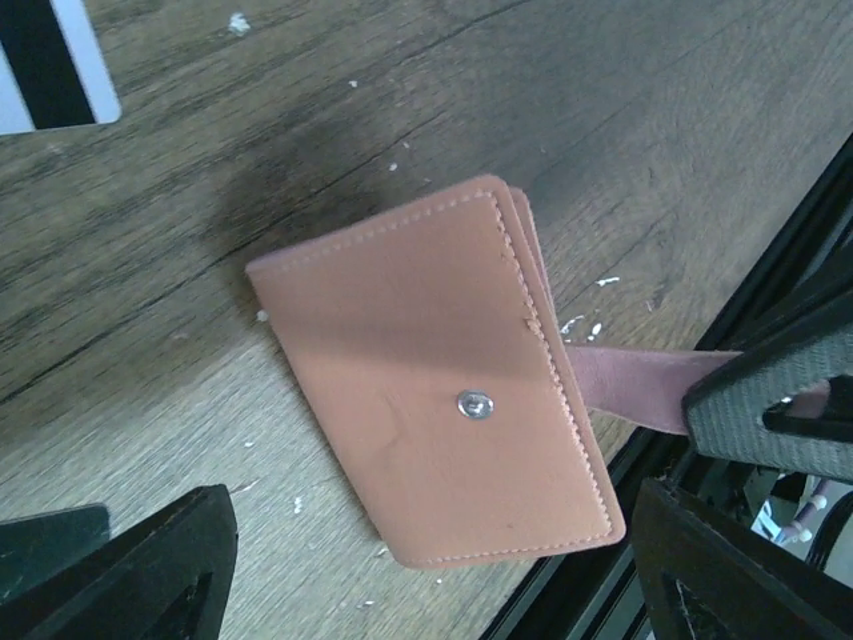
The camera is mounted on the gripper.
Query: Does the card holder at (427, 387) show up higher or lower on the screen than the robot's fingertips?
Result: Higher
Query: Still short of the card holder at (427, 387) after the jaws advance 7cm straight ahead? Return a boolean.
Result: False
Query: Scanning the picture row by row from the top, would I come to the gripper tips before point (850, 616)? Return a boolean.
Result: True
